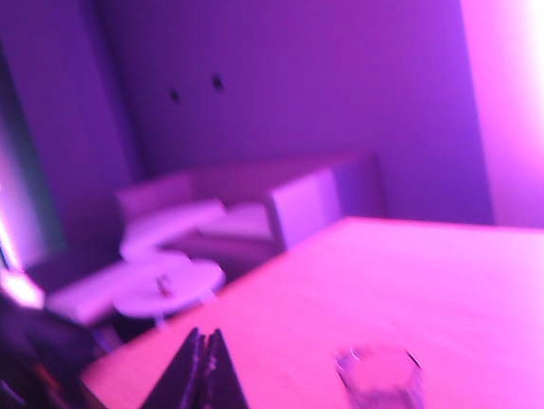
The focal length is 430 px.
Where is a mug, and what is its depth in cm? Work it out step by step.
Location: (380, 376)
Edges: (339, 376), (421, 376)
Apparent span = 421 − 339 = 82 px
Actual span ≈ 8.2 cm
Depth = focal length × actual span ÷ apparent span = 430 × 8.2 ÷ 82 = 43.0 cm
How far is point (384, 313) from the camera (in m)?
0.727
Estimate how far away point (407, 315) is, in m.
0.708
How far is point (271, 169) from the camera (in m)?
2.500
